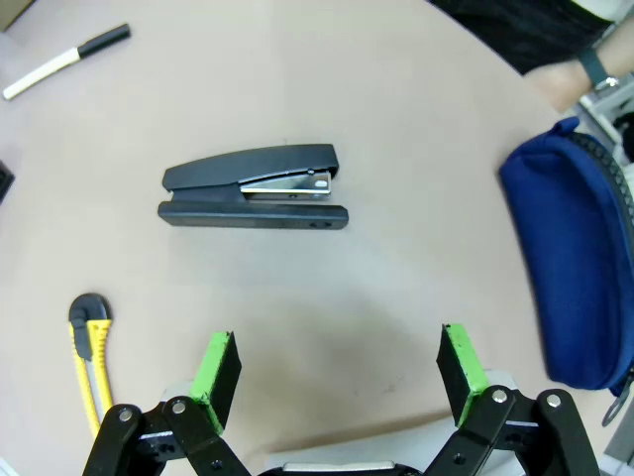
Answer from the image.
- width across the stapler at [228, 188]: 2.0 in
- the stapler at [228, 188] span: 4.2 in
